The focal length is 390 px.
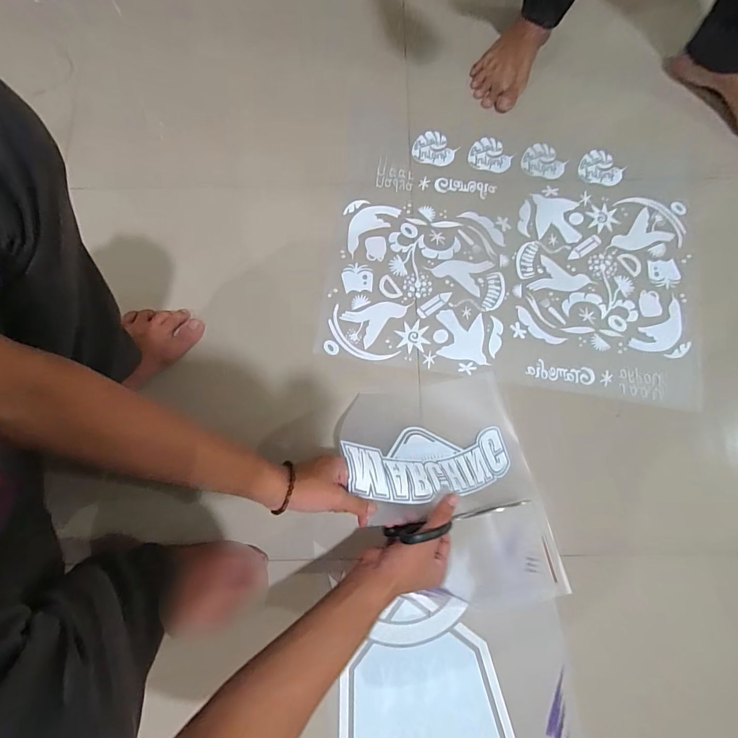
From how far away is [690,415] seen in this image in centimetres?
60.9

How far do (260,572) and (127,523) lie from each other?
0.195 m

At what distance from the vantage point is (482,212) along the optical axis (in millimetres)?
662

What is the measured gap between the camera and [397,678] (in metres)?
0.527

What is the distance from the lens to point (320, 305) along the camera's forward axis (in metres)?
0.635

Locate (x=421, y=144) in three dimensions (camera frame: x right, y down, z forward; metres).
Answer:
(0.092, -0.388, 0.684)

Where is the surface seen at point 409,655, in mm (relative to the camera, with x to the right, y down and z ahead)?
(54, 389, 535)

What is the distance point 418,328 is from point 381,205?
22.4cm

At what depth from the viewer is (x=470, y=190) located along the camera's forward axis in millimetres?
671

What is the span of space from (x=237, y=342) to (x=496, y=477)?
44.1 centimetres

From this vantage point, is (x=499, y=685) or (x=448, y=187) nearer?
(x=499, y=685)

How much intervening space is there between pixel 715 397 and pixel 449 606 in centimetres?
50.9

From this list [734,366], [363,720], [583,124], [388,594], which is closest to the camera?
[388,594]

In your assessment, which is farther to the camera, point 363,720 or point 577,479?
point 577,479

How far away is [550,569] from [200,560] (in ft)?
1.582

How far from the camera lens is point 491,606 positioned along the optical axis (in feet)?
1.769

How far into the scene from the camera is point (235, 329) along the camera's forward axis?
0.630 meters

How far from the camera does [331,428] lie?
0.591m

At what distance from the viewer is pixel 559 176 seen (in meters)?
0.672

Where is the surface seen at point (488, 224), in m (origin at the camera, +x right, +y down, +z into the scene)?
(0.198, -0.240, 0.657)

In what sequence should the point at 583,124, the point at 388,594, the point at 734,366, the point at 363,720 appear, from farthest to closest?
the point at 583,124
the point at 734,366
the point at 363,720
the point at 388,594

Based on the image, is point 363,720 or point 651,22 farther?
point 651,22

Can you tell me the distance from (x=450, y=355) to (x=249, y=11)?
2.974 ft
